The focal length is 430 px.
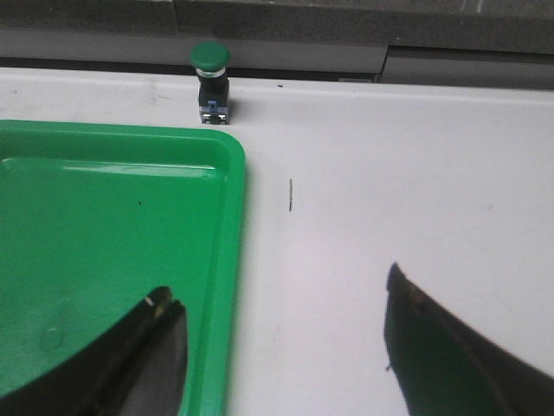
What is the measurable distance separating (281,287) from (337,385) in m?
0.082

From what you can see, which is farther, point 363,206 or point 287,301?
point 363,206

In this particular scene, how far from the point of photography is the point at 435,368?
83mm

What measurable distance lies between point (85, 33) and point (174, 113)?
4.91 inches

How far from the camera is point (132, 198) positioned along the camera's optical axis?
15.22 inches

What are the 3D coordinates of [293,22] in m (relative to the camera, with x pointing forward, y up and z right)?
(0.430, 0.176, 0.020)

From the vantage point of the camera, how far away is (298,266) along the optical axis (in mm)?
355

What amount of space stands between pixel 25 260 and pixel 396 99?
39.9 cm

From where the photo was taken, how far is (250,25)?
43.4cm

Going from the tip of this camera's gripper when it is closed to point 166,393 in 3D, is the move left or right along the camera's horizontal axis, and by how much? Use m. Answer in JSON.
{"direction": "left", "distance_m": 0.028}

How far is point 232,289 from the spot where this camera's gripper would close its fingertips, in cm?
19.9

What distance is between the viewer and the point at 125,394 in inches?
3.06

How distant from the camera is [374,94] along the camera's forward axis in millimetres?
485

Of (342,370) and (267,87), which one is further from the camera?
(267,87)

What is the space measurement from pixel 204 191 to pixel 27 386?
1.075 ft

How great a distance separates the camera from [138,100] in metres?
0.466

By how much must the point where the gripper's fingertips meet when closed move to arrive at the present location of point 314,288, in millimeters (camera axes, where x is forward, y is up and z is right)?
(227, -41, 29)

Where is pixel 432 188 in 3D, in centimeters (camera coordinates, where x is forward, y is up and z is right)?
(40.8, 0.9, 15.1)

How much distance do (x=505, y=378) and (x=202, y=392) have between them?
0.236 meters

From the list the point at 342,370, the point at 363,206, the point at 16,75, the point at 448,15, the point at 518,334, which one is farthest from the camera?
the point at 16,75

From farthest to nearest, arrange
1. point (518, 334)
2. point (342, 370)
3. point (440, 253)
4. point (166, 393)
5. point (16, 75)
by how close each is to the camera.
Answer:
point (16, 75) > point (440, 253) > point (518, 334) > point (342, 370) > point (166, 393)

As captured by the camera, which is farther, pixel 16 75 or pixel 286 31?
pixel 16 75

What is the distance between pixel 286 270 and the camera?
35.2cm

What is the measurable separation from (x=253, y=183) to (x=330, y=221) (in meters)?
0.081

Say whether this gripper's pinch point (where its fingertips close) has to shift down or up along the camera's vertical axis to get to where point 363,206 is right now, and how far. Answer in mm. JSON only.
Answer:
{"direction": "up", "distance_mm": 24}

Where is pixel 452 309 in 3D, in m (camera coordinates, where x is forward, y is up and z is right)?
(0.338, -0.088, 0.140)

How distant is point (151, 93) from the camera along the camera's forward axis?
0.473 m
